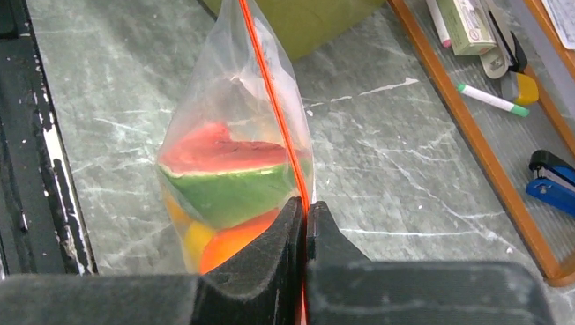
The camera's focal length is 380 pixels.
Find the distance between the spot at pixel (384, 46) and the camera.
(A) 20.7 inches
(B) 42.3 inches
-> A
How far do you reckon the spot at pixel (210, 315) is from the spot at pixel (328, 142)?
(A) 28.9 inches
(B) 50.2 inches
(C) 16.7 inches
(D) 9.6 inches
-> C
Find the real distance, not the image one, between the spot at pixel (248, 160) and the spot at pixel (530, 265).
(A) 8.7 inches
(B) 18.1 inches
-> B
